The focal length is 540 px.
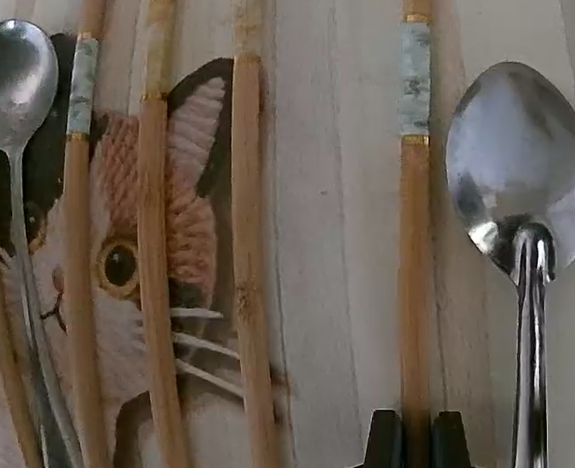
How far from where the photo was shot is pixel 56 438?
0.475 ft

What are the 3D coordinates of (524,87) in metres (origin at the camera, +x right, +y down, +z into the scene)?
(0.054, -0.036, 0.116)

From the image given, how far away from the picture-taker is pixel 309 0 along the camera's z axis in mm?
140

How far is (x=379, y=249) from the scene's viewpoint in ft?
0.415

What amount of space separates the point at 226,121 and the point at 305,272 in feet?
0.148

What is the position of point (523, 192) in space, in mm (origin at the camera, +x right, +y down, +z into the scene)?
(50, -10, 110)

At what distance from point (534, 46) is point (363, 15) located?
4.5 cm

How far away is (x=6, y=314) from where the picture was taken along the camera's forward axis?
15.4 cm

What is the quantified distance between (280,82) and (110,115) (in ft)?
0.169

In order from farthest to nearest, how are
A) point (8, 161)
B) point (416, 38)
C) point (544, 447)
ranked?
1. point (8, 161)
2. point (416, 38)
3. point (544, 447)

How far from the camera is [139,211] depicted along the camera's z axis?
14.2 cm

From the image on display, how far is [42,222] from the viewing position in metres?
0.154

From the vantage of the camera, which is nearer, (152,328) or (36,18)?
(152,328)

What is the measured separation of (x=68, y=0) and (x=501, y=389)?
7.00 inches

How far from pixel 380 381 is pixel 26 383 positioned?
10.7 cm

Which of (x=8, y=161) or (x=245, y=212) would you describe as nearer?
(x=245, y=212)

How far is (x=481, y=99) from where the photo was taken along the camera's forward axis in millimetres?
119

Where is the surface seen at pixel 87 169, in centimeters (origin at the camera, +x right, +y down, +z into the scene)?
(-5.8, -1.9, 15.0)

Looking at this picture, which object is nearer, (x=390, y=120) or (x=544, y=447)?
(x=544, y=447)

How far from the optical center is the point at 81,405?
14.1 centimetres

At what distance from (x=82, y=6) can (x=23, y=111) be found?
38 millimetres

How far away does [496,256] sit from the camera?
0.369 ft

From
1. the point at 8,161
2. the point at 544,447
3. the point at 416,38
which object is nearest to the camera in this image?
the point at 544,447
